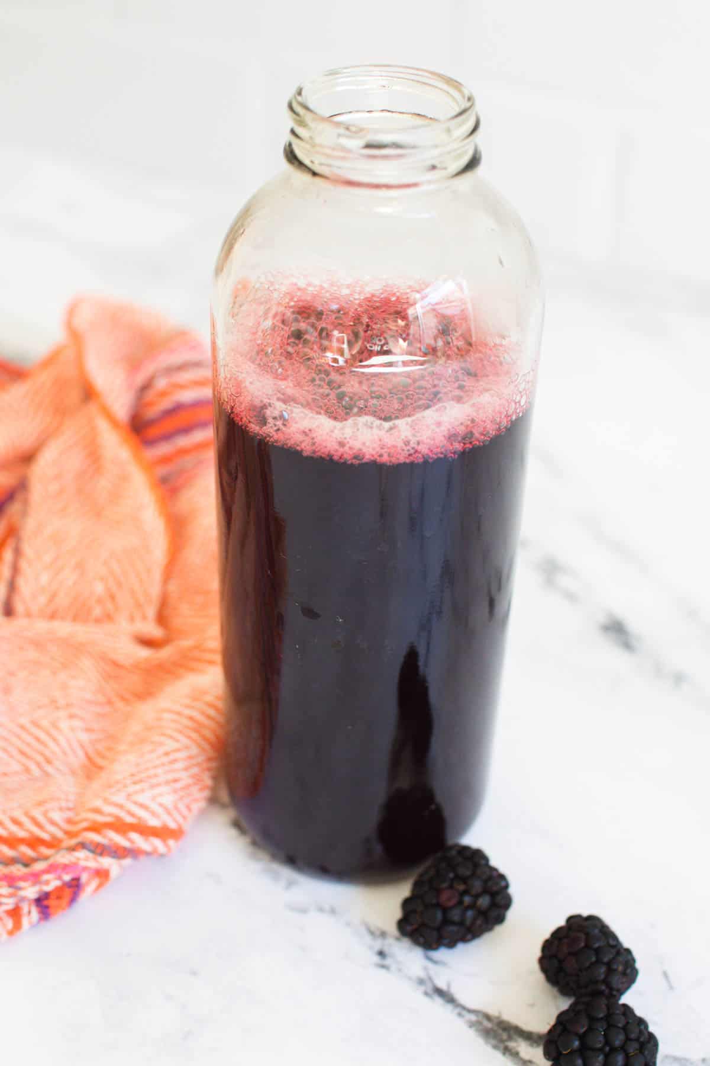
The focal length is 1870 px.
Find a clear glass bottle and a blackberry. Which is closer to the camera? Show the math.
Clear glass bottle: pixel (373, 469), depth ≈ 38.3 cm
Blackberry: pixel (455, 899), depth ≈ 42.9 cm
Depths: 38.3 < 42.9
Closer to the camera: clear glass bottle
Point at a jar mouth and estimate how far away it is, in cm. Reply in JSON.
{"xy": [383, 125], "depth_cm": 39.4}
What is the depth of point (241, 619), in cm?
42.7
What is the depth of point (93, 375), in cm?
56.0
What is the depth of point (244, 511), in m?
0.407
